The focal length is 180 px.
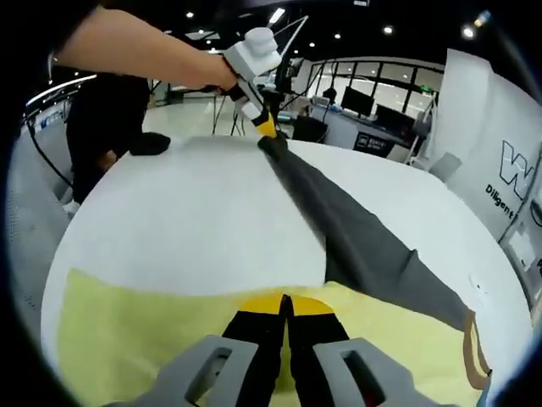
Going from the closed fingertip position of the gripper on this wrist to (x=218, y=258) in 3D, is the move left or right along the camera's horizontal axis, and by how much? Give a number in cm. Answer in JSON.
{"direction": "left", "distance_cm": 6.2}

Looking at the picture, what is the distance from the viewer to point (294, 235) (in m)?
0.176

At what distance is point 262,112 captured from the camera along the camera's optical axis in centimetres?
25.9

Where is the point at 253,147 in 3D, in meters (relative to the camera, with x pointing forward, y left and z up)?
(0.341, 0.053, 0.129)

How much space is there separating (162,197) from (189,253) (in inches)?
3.71

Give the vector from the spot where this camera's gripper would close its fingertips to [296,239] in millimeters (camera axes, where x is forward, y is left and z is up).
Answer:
(44, -5, 29)

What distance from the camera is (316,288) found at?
12.5 centimetres

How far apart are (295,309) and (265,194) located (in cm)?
15.5

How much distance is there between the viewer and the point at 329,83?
4.433 metres

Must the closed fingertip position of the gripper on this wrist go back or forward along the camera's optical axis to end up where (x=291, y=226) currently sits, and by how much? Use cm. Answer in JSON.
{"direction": "forward", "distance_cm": 5.7}

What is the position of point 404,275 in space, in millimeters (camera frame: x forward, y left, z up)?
(146, -129, -66)

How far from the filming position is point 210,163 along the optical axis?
0.861 feet

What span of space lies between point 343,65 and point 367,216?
5.715 meters

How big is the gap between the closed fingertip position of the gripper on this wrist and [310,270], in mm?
23

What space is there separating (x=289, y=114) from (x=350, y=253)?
428.7 centimetres

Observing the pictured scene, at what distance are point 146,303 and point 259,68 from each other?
0.951ft

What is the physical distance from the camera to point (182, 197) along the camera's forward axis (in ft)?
0.616

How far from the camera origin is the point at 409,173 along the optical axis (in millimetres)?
487

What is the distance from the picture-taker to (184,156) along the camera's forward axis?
27.0cm

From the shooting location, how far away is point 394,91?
8.134 feet

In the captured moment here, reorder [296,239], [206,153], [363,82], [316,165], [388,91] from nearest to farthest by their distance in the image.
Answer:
[296,239], [206,153], [316,165], [388,91], [363,82]

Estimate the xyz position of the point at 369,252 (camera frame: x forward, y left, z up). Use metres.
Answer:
(0.169, -0.094, -0.042)

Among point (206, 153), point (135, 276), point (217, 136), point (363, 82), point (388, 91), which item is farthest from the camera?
point (363, 82)

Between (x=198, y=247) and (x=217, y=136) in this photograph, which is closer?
(x=198, y=247)

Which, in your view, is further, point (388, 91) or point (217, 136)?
point (388, 91)

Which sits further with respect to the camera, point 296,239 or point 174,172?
point 174,172

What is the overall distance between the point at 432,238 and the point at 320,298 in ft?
0.799
